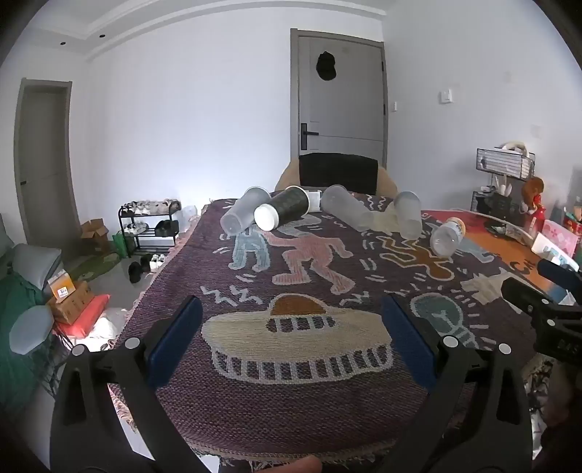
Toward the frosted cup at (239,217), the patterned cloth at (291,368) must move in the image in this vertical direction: up.
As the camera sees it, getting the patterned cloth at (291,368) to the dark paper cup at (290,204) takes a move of 0.3 cm left, 20.0 cm up and 34.5 cm forward.
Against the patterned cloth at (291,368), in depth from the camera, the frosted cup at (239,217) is farther.
